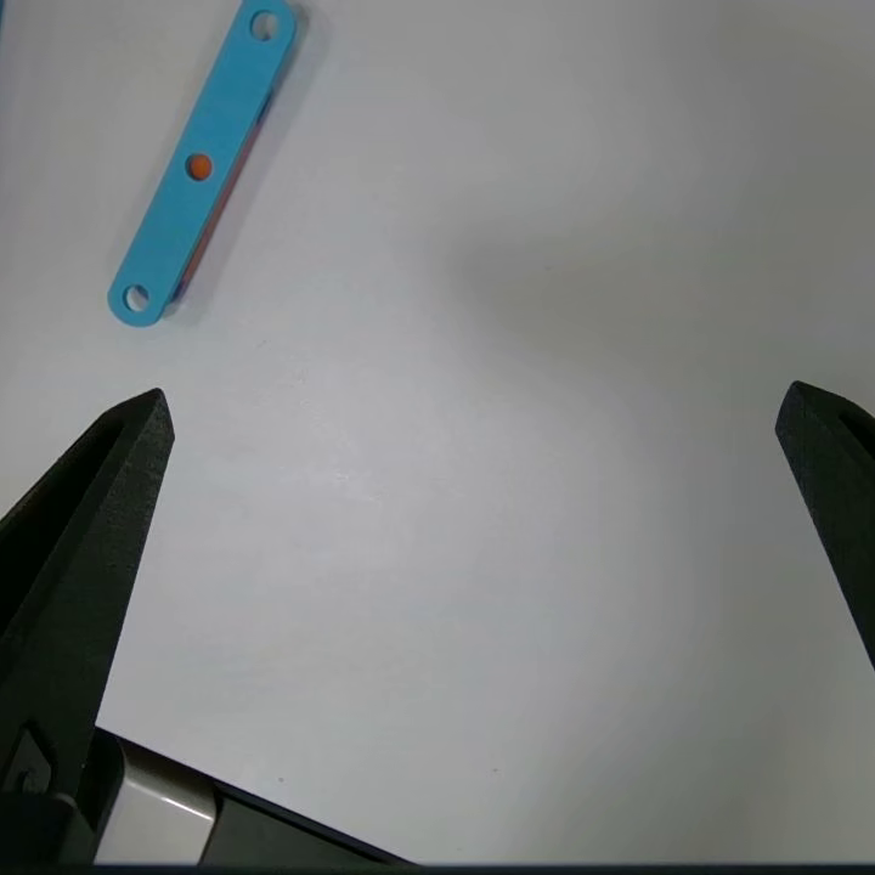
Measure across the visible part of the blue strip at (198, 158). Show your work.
Physical size ≈ 2.0 cm
Opposite edges: (177, 149), (230, 173)
Size in the image = sqrt((230 - 177)^2 + (173 - 149)^2) = 58 px
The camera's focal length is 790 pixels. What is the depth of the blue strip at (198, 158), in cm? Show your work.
Depth = focal length * physical size / size in the image = 790 * 2.0 / 58 = 27.2 cm
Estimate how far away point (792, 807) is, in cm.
29.9
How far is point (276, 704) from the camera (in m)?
0.32
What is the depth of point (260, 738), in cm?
31.8
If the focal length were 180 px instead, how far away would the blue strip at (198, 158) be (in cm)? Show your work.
Depth = focal length * physical size / size in the image = 180 * 2.0 / 58 = 6.2 cm
